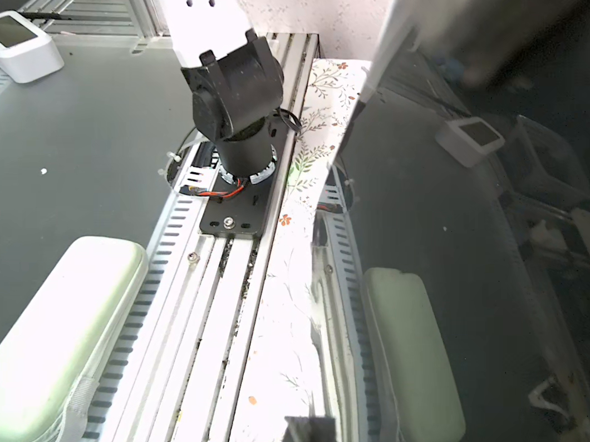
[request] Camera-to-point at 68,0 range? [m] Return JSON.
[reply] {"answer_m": 0.806}
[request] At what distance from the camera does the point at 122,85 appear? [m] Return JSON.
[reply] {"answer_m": 0.612}
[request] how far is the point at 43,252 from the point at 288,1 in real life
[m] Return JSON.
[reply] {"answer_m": 0.491}
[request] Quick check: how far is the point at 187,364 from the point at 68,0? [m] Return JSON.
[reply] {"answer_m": 0.779}
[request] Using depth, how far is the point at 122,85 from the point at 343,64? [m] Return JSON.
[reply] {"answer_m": 0.340}
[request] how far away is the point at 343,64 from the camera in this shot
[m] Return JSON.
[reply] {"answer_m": 0.593}
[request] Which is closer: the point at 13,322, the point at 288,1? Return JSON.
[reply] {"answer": "point at 13,322"}
